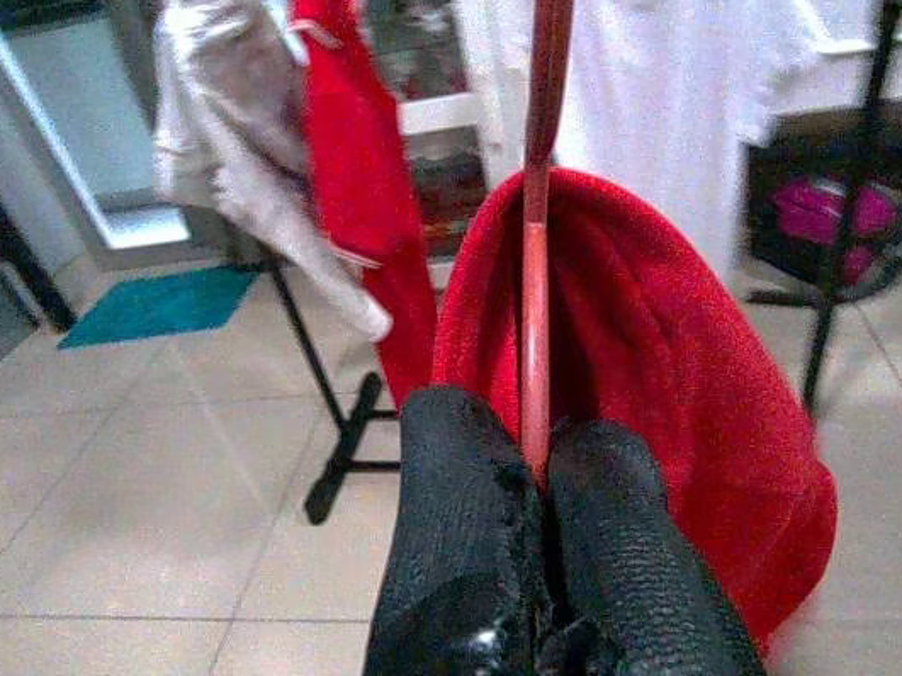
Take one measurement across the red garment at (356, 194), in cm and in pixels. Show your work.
Real size ≈ 11.7 cm
Edge pixels: (316, 204), (412, 182)
Apparent size = √((412 - 316)² + (204 - 182)²) = 98 px
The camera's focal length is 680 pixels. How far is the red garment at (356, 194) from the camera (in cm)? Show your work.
Depth = focal length × real size / apparent size = 680 × 11.7 / 98 = 81.2 cm
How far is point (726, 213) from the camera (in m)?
0.766
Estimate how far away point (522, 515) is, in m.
0.068
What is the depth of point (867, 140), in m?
0.781
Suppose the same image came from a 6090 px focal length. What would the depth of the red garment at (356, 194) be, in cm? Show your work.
Depth = focal length × real size / apparent size = 6090 × 11.7 / 98 = 727.1 cm
